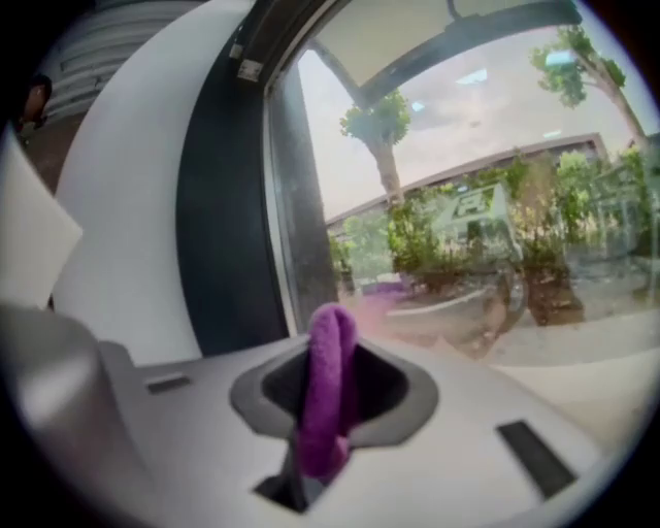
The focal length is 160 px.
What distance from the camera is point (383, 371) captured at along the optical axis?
0.066 metres

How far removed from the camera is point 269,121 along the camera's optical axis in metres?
0.203

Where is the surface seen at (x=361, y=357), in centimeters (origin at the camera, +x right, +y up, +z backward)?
(1.7, -5.8, -8.3)

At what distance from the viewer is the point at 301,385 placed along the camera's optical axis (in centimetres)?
7.8

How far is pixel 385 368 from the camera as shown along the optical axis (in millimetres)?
65

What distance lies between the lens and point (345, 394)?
76 millimetres

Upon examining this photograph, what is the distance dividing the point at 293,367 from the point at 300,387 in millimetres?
20

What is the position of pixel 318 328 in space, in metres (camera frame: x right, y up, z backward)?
(-0.009, -0.040, -0.087)

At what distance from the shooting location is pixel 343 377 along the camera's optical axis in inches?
3.13

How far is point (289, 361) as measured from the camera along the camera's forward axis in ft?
0.230

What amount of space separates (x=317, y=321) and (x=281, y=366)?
0.109 ft

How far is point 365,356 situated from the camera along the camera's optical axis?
80mm

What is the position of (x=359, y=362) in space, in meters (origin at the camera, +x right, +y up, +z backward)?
(0.016, -0.063, -0.085)

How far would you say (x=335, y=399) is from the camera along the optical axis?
0.230ft
